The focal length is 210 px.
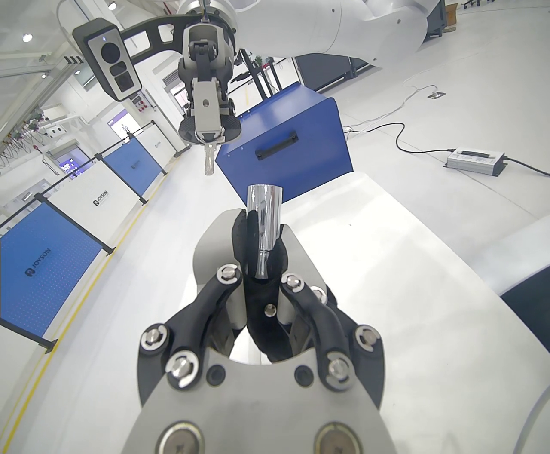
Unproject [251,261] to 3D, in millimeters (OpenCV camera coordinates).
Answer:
(-6, 16, 106)

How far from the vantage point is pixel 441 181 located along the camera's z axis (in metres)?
1.199

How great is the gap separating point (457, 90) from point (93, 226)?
4813 millimetres

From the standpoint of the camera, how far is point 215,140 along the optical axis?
177 mm

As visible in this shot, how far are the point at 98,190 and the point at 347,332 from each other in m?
4.397

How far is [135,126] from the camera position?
5.500 metres

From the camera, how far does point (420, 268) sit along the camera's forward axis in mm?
350

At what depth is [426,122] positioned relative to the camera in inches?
66.18

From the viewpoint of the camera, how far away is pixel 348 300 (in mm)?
372

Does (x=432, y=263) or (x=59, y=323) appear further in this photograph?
(x=59, y=323)

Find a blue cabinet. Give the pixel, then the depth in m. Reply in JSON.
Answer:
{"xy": [292, 142], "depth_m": 0.627}

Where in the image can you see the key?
[208, 161]

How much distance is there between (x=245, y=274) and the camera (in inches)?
4.08

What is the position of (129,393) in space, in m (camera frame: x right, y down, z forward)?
(-0.816, 0.992, 1.178)

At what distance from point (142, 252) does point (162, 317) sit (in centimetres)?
131.8

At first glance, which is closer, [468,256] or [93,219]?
[468,256]

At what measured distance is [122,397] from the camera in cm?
117.7

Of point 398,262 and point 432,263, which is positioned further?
point 398,262

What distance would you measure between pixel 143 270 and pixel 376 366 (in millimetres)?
2541

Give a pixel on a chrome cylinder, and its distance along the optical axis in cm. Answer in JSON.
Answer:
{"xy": [264, 210], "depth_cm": 10.8}
